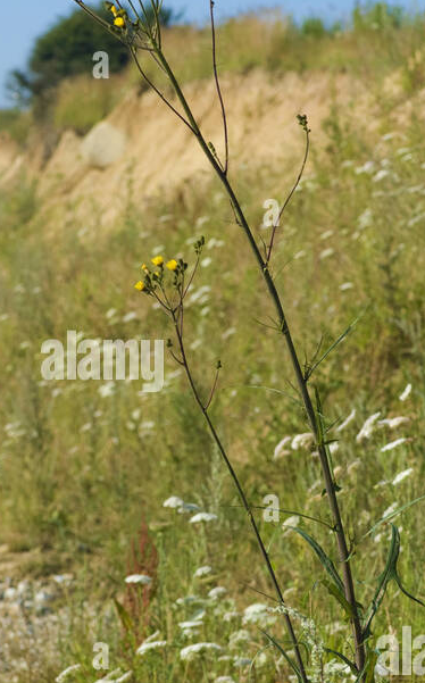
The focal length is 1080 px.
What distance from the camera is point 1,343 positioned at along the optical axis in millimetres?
11379

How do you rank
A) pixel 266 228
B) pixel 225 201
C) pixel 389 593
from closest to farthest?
pixel 389 593
pixel 266 228
pixel 225 201

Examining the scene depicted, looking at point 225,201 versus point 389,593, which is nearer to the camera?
point 389,593

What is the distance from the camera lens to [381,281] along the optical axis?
712cm

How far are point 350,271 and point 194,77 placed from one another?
10.9 m

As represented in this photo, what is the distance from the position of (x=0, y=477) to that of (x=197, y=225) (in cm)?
438

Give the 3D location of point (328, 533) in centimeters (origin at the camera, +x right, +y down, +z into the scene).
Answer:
(52, 86, 487)

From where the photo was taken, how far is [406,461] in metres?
5.20

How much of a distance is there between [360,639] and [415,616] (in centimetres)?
189

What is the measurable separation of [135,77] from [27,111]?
6152 millimetres

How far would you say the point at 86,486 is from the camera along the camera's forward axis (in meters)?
7.13

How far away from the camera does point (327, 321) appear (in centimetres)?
715

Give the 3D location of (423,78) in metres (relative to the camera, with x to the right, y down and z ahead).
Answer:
(2.21, -2.77, 11.97)

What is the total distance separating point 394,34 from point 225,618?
10713 millimetres

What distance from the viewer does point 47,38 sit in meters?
26.7

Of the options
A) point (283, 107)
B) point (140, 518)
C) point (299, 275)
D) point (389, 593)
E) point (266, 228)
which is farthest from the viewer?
point (283, 107)

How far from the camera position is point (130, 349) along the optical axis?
9.26 meters

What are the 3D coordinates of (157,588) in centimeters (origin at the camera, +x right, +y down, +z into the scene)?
(-26, 115, 498)

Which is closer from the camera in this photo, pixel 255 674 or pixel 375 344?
pixel 255 674

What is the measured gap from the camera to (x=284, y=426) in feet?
19.9

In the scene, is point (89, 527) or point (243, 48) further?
point (243, 48)

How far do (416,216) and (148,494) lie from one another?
267 centimetres

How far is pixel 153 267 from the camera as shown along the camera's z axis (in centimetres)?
238
